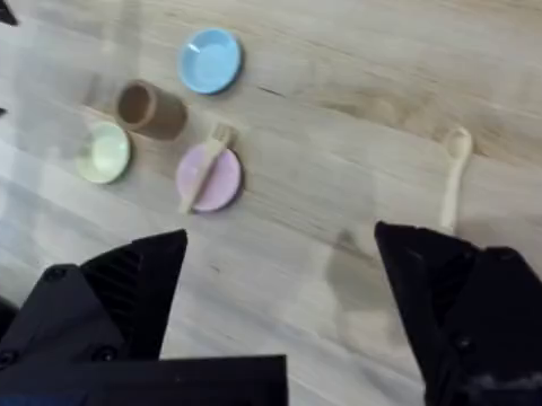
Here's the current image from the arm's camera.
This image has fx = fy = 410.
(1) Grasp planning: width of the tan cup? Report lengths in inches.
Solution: 3.1
